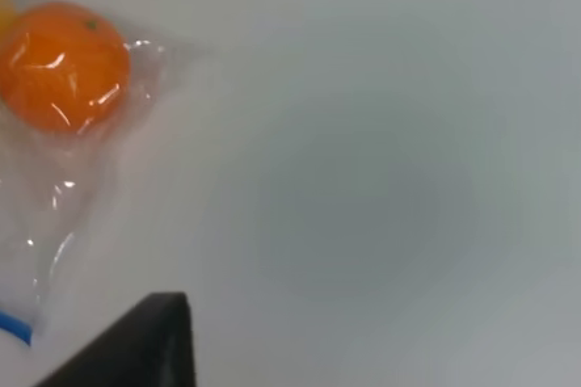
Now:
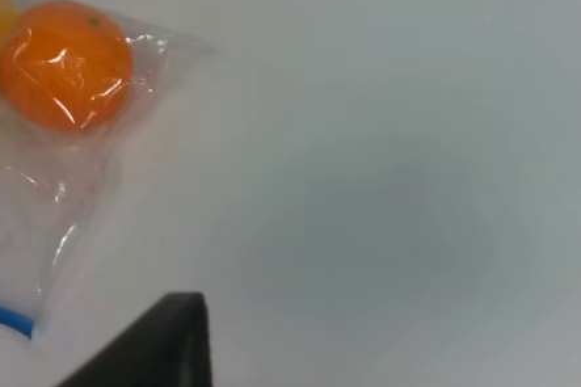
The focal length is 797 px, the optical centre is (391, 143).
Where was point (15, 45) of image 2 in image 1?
[13, 50]
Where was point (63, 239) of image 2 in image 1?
[62, 245]
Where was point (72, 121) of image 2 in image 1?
[70, 126]
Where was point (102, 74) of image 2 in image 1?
[100, 79]
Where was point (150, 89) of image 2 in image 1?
[146, 94]
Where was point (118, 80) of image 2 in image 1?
[115, 86]
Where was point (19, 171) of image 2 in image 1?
[16, 173]
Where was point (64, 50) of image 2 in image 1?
[62, 55]
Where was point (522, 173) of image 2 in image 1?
[510, 188]
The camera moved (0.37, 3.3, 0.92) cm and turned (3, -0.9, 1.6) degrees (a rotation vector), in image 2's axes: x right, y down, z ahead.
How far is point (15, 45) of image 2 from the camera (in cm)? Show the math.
Match in image 1: (13, 50)
Lens distortion: small
With the camera's turn undone = (13, 50) rotated by (-3, 0.9, -1.6) degrees = (28, 103)
Shift in y = 103 − 45 = 58 px
Pixels from centre = 103 − 143 = -40 px
Depth = (focal length × move down − pixels from centre × move ahead) ÷ shift = (797 × 3.3 − (-40) × 0.92) ÷ 58 = (2630.1 − (-36.8)) ÷ 58 = 2666.9 ÷ 58 = 46.0 cm
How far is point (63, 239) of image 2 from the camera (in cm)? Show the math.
Match in image 1: (62, 245)
Lens distortion: small
With the camera's turn undone = (62, 245) rotated by (-3, 0.9, -1.6) degrees = (77, 296)
Shift in y = 296 − 239 = 57 px
Pixels from centre = 296 − 143 = 153 px
Depth = (focal length × move down − pixels from centre × move ahead) ÷ shift = (797 × 3.3 − 153 × 0.92) ÷ 57 = (2630.1 − 140.76) ÷ 57 = 2489.34 ÷ 57 = 43.7 cm
